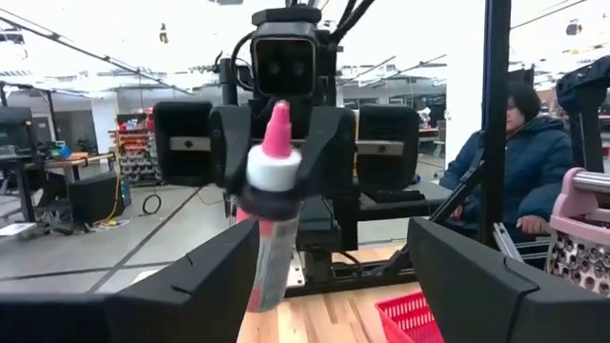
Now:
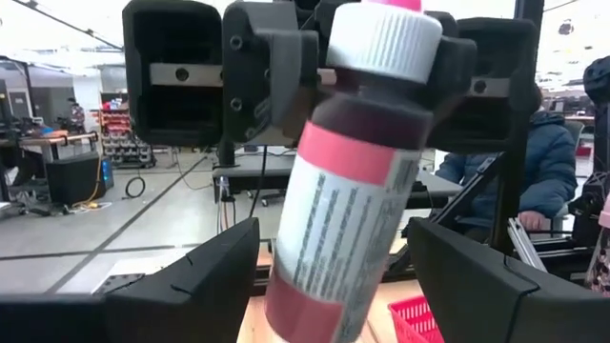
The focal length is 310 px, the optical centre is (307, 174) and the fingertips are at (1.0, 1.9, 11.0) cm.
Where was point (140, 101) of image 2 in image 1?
[163, 159]
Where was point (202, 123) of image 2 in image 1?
[203, 170]
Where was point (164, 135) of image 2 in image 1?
[178, 180]
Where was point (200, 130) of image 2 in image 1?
[202, 175]
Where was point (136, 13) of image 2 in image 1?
[160, 111]
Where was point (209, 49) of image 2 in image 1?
[206, 125]
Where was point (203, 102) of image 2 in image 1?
[203, 156]
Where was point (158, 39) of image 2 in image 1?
[174, 123]
